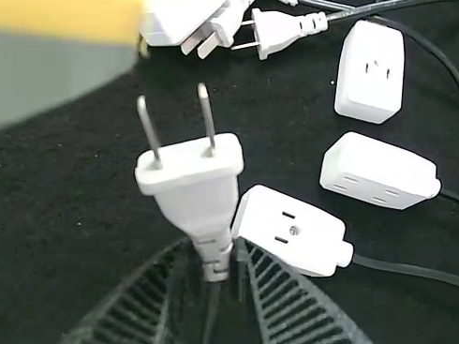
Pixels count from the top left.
What is the true length of the larger white adapter block at x=373, y=56, not its size in pixels? Use cm.
I'd guess 5.1 cm.
Would the larger white adapter block at x=373, y=56 make it through a 7 cm-wide passage? True or false?
True
How much distance lies between the larger white adapter block at x=373, y=56 and the white two-prong plug at x=189, y=175, point to point? Use cm.
Best guess: 15.7 cm.
